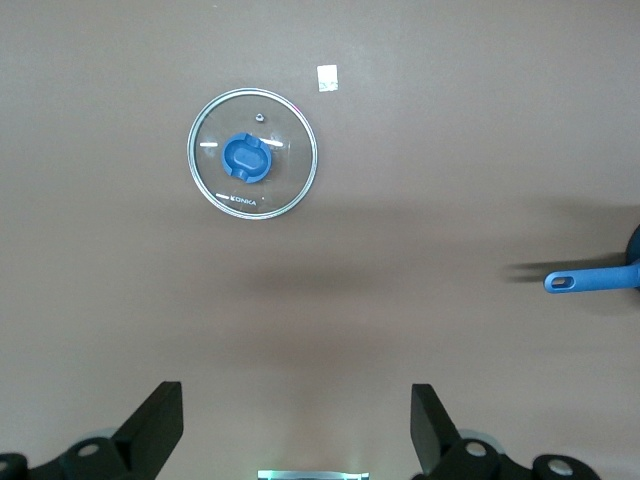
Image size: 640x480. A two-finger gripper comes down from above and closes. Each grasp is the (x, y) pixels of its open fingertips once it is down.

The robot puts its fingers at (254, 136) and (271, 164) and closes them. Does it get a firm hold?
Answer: No

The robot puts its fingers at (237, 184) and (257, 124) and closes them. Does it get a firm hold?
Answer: Yes

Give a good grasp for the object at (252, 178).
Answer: [[237, 125], [263, 186]]

